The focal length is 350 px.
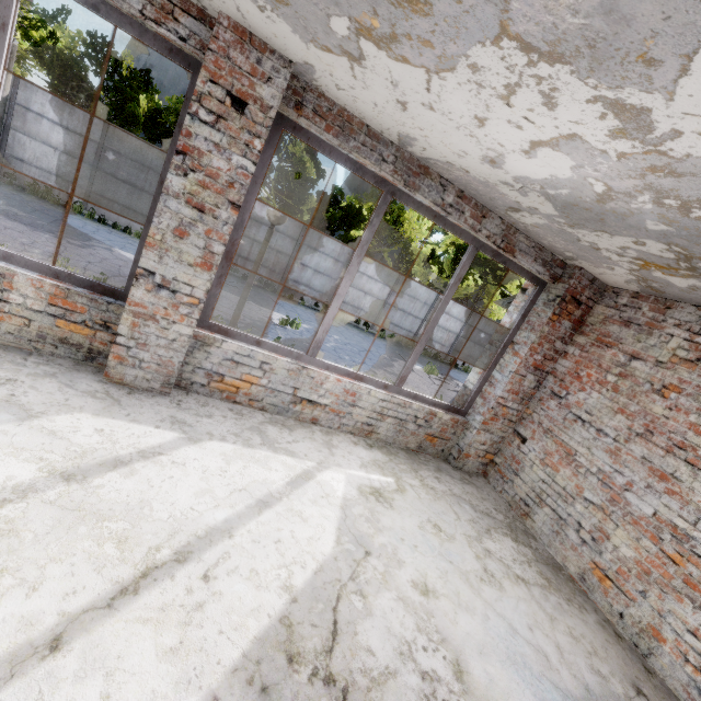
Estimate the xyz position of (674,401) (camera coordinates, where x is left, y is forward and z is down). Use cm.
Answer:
(-336, 364, 53)

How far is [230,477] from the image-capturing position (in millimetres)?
2934

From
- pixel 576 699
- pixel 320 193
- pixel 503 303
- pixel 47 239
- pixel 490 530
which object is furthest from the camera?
pixel 320 193

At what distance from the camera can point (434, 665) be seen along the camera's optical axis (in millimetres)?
2240

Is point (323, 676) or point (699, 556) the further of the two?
point (699, 556)

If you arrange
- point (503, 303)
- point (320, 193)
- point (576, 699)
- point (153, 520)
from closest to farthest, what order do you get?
1. point (153, 520)
2. point (576, 699)
3. point (503, 303)
4. point (320, 193)

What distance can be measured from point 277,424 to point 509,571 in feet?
9.30

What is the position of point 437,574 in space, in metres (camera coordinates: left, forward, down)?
(-0.75, 3.00, 1.92)

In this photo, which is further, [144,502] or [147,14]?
[147,14]

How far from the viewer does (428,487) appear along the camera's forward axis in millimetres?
4289

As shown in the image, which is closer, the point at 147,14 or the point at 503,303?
the point at 147,14

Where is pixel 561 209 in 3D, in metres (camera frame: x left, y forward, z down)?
(-1.85, 3.07, -1.23)

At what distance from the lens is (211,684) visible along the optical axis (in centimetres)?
165

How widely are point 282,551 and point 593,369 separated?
424 centimetres

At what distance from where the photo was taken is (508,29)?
153cm

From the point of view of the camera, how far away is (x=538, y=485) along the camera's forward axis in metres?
4.58

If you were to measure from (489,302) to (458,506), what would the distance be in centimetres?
2813

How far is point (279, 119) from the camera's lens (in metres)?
3.20

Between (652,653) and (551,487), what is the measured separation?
1616mm

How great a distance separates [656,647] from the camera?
318 centimetres

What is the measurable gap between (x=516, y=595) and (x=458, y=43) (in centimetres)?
418

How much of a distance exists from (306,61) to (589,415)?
15.6 feet

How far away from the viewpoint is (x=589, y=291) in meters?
4.61
